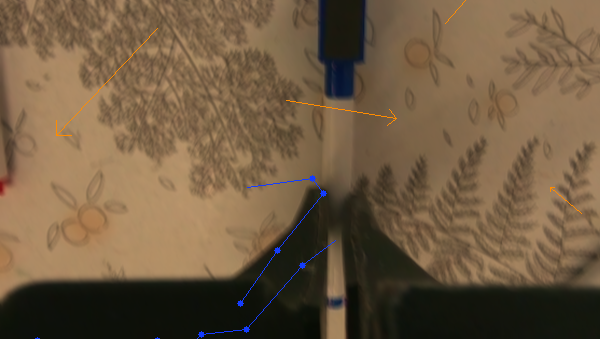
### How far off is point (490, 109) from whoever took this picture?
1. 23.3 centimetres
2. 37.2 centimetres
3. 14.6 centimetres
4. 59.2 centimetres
3.

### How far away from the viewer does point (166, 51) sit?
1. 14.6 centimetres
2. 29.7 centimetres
1.

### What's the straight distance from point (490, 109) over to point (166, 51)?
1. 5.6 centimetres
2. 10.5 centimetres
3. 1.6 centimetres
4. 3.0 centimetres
2.

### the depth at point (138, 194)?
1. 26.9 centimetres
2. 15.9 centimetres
2.

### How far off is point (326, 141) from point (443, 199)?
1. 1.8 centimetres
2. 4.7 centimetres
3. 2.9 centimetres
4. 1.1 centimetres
2.

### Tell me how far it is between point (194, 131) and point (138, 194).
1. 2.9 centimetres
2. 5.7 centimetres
1.

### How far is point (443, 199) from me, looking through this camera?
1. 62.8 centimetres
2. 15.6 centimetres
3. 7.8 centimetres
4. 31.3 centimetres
2.

